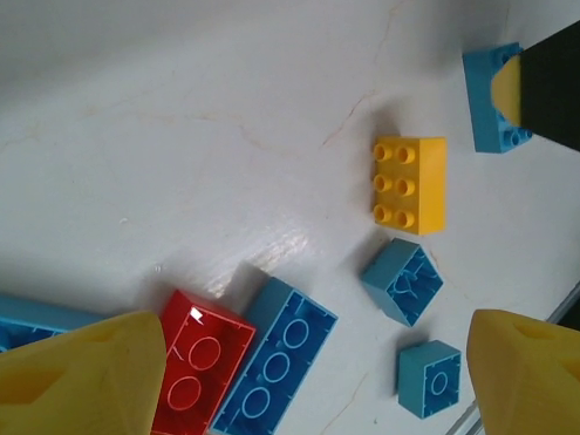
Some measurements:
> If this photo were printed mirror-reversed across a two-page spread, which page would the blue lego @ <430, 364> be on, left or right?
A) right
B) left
B
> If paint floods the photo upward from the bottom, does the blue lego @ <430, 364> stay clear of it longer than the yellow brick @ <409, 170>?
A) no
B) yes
A
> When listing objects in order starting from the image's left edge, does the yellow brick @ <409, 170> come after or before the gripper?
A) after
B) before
A
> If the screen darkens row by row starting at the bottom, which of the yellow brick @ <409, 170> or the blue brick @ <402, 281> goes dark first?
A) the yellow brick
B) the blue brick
B
